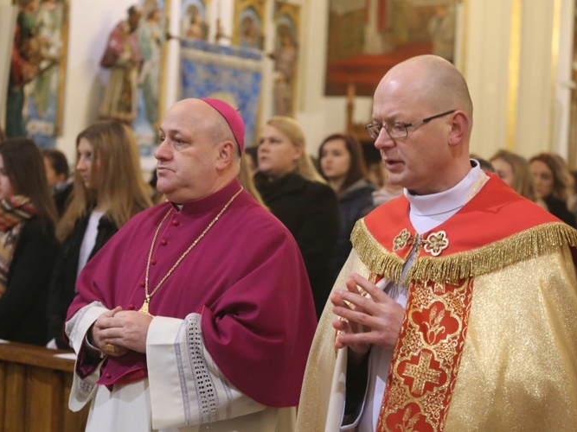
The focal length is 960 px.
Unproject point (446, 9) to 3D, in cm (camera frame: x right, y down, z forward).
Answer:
(284, -371, 1718)

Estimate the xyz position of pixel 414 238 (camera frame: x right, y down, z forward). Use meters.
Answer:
(0.39, 0.07, 2.97)

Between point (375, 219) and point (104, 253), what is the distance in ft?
4.44

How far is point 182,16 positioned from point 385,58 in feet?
15.6

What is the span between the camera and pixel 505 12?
573 inches

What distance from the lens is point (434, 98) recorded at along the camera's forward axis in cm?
282

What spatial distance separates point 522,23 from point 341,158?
8.71 m

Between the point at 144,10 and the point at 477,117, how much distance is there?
202 inches

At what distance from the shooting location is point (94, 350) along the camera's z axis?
3.64 meters

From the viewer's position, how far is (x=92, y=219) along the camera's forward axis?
5233 mm

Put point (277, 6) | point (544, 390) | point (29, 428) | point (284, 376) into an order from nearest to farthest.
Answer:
point (544, 390), point (284, 376), point (29, 428), point (277, 6)

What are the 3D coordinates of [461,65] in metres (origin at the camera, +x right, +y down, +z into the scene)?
(2.71, -2.36, 14.97)

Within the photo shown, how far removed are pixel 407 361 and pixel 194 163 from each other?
4.18 ft

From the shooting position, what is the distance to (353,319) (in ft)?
9.05

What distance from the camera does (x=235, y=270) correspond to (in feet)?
11.6

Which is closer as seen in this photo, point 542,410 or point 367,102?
point 542,410

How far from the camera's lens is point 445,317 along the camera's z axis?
2.83 metres

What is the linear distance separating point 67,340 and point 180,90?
32.8 feet

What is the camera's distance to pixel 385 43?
1795 cm

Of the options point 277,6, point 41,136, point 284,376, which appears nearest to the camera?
point 284,376

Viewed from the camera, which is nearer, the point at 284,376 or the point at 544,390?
the point at 544,390

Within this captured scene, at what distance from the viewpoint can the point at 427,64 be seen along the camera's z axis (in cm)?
285
